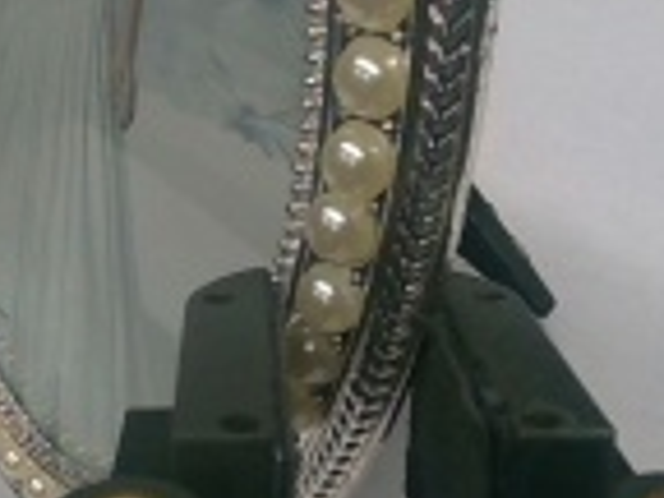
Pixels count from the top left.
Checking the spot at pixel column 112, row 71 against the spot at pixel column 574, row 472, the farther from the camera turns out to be the spot at pixel column 112, row 71.
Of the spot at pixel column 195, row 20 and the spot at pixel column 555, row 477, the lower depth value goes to the spot at pixel column 555, row 477.
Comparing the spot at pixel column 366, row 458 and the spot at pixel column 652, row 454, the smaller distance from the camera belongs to the spot at pixel column 366, row 458.
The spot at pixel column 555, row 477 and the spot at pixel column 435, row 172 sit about 0.028 meters from each other.
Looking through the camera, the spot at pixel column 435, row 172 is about 0.087 meters away.
